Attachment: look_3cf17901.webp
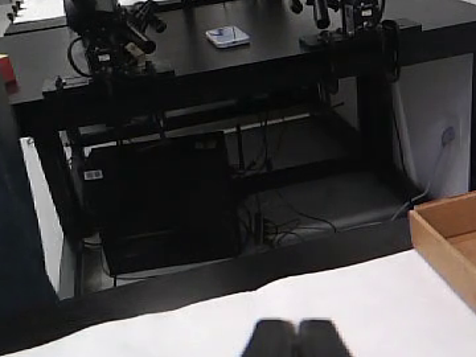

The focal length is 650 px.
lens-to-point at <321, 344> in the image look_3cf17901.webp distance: 0.10 m
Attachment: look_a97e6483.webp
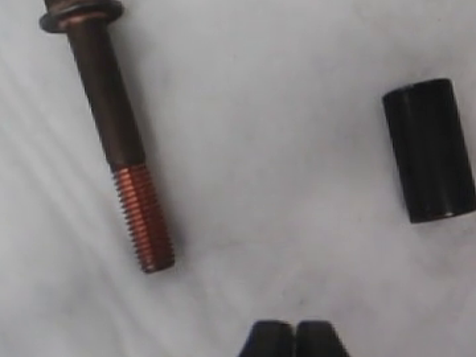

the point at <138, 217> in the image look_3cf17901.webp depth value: 1.96 m
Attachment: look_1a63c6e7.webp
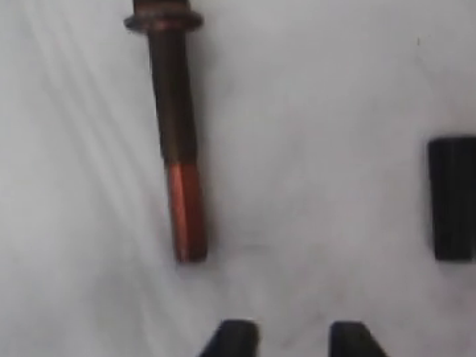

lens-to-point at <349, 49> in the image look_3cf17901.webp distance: 1.37 m
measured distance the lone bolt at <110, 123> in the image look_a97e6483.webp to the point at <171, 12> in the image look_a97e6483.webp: 0.04 m
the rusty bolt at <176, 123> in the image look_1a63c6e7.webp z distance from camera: 0.17 m
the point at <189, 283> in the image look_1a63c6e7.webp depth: 0.18 m
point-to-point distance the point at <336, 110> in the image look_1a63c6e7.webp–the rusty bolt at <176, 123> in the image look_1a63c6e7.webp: 0.04 m
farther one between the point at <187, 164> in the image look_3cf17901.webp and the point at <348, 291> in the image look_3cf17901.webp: The point at <187, 164> in the image look_3cf17901.webp
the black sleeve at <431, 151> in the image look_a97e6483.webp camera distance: 0.16 m
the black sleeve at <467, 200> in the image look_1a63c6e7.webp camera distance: 0.16 m
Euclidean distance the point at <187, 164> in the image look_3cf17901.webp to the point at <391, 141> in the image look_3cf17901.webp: 0.76 m
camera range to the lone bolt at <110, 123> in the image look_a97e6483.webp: 0.16 m
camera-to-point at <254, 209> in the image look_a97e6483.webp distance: 0.17 m
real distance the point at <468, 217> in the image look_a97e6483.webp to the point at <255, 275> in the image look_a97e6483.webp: 0.06 m
